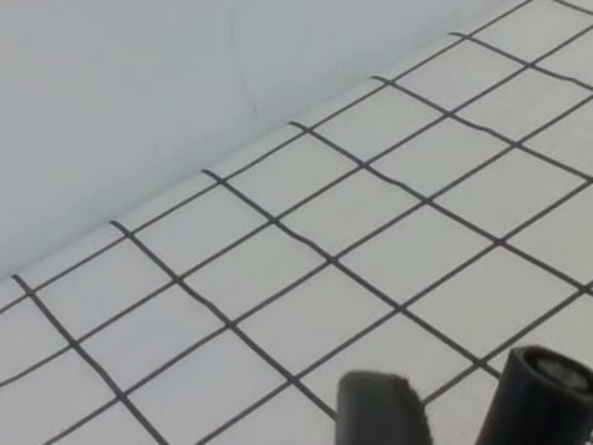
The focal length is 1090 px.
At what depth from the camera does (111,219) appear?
1.618 ft

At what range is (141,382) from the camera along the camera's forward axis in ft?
1.32

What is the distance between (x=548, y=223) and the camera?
427 millimetres

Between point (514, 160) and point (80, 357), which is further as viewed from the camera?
point (514, 160)

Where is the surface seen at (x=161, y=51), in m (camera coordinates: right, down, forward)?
(-0.058, -0.074, 0.470)

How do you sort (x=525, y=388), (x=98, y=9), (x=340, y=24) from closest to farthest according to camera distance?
(x=525, y=388), (x=98, y=9), (x=340, y=24)

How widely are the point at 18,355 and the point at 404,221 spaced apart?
0.16m

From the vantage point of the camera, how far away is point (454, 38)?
0.56 metres

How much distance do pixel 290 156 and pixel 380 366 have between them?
0.15 metres

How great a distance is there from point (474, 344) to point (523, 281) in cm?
3.5

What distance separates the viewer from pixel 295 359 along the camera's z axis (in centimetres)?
39.8

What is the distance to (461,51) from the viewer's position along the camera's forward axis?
54.8 cm

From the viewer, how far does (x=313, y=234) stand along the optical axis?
455mm

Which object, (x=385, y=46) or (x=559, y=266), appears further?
(x=385, y=46)

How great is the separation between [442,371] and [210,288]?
0.353 ft

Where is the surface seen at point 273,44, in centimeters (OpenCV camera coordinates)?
(-1.0, -8.2, 50.4)

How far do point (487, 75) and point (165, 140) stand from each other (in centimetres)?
15.6

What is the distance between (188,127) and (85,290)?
0.09 meters

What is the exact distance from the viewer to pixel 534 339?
38.0 centimetres

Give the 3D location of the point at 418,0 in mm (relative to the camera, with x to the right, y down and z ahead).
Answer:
(59, -109, 544)

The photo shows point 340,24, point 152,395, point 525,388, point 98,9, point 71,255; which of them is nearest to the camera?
point 525,388

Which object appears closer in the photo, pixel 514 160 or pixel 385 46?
pixel 514 160

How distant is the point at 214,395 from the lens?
391mm
